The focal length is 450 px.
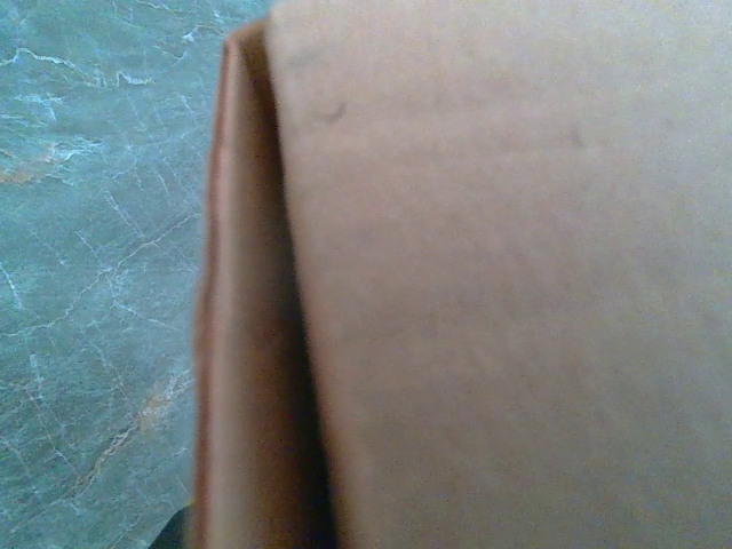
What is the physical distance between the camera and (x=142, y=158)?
0.633 ft

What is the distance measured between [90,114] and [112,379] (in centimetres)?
10.6

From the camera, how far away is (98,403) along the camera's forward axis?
0.164 m

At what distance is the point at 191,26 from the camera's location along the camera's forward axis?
0.733ft

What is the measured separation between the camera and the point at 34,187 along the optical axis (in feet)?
0.529

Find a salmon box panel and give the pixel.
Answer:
[492,286]

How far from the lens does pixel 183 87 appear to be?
21.4 cm

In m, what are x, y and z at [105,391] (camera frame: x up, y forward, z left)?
(-0.043, 0.166, 0.095)

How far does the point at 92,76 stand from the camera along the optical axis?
0.183m

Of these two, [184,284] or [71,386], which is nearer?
[71,386]

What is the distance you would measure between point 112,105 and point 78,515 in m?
0.158

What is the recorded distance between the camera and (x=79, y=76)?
179 mm

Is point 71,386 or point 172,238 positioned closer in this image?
point 71,386

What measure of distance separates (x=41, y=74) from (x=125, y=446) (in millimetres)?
144

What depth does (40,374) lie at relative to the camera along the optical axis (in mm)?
152

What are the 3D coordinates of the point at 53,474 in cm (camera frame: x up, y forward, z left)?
(-6.7, 15.0, 10.4)

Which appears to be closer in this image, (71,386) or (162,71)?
(71,386)
